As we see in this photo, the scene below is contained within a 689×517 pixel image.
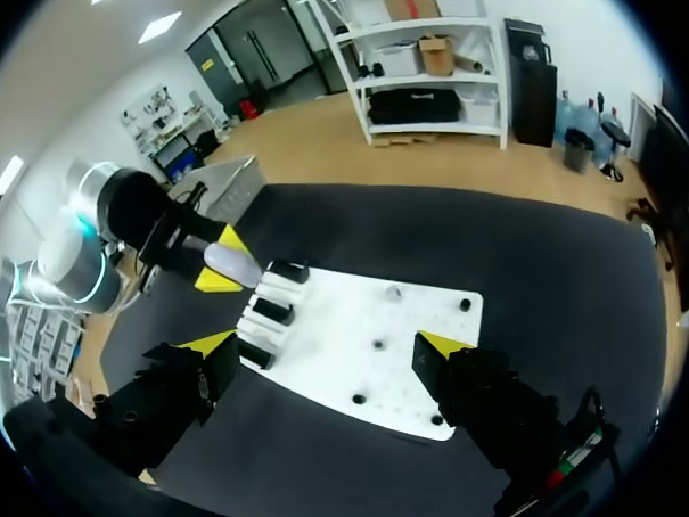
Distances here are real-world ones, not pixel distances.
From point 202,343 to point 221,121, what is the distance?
5765mm

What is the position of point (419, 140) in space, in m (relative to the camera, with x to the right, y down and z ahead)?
(0.633, -0.971, 1.765)

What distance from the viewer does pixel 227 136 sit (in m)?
3.935

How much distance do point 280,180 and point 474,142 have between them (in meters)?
1.704

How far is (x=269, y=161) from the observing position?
2418mm

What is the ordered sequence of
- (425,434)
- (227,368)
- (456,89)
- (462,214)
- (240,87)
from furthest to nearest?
(240,87), (456,89), (462,214), (425,434), (227,368)

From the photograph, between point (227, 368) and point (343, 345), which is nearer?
point (227, 368)

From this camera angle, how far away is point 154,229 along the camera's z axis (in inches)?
7.36

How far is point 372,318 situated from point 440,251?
0.398 feet

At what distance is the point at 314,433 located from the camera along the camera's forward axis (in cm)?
20.8

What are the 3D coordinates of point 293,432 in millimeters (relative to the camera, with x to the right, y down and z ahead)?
(-54, 194, 213)

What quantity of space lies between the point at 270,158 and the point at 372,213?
2472 millimetres

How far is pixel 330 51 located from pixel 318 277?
3938 mm

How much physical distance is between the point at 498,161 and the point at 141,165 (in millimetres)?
5079

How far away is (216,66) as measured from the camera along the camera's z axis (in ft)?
10.431

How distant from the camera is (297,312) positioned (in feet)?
0.970

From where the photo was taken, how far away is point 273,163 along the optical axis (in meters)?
2.331

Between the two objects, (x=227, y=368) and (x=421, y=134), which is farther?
(x=421, y=134)

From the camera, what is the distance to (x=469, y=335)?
215mm

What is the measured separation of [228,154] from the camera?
3.172 metres

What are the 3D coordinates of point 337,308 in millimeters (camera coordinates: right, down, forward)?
(-8, 59, 284)

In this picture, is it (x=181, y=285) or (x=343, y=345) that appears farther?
(x=181, y=285)

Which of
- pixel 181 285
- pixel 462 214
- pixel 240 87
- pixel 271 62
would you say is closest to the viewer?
pixel 462 214
